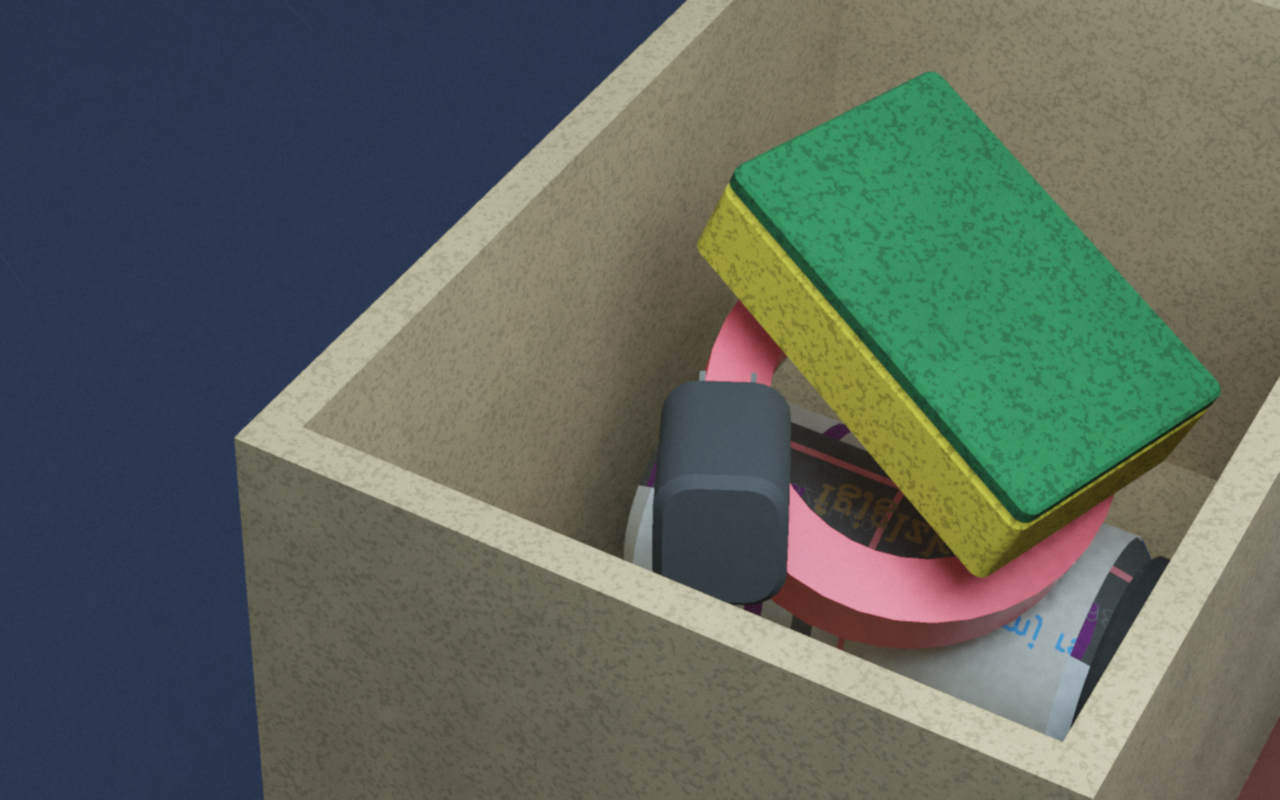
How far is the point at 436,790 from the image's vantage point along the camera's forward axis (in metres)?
0.627

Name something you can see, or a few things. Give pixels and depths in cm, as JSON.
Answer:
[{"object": "sponge", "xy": [955, 319], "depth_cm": 65.2}]

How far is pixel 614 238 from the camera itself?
0.713 m

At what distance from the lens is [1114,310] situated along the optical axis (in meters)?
0.668

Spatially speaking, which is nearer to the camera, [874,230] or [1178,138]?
[874,230]

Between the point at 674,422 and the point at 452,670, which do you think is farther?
the point at 674,422

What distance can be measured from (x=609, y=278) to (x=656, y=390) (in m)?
0.069

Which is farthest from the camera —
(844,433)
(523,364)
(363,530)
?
(844,433)

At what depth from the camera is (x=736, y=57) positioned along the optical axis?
0.746 meters

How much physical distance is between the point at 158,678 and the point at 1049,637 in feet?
3.616

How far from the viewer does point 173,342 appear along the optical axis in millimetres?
1969

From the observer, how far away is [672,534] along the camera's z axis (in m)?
0.623

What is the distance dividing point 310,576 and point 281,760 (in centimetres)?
6.9

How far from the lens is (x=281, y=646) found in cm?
62.5

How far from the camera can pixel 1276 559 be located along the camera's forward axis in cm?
64.1

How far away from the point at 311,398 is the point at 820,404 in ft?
0.957

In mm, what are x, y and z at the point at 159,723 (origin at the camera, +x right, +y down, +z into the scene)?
(-299, 201, 1688)

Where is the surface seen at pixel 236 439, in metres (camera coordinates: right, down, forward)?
(-0.088, 0.009, 0.589)
